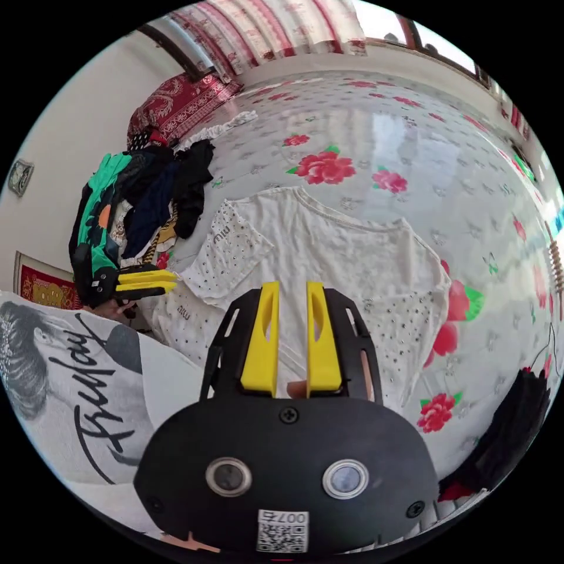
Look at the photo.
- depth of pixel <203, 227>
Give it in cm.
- Roughly 44.9 cm
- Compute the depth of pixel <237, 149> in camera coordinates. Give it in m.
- Roughly 0.534 m
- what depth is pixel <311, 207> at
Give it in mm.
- Roughly 347 mm
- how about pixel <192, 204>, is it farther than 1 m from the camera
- No
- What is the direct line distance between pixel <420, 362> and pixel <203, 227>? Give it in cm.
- Roughly 62.1 cm
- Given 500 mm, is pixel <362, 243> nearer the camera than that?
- Yes
